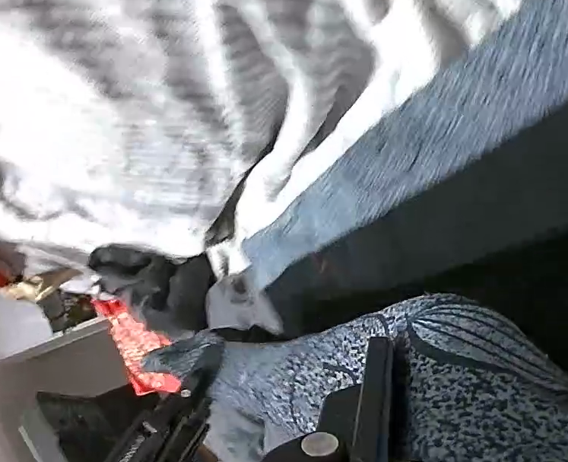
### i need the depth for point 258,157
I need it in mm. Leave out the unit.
393

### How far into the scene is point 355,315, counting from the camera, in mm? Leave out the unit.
314

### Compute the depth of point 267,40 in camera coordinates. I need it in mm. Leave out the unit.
229

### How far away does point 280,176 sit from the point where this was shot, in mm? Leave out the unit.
385

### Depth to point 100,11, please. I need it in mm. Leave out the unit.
214

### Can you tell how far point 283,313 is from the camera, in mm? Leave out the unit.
436

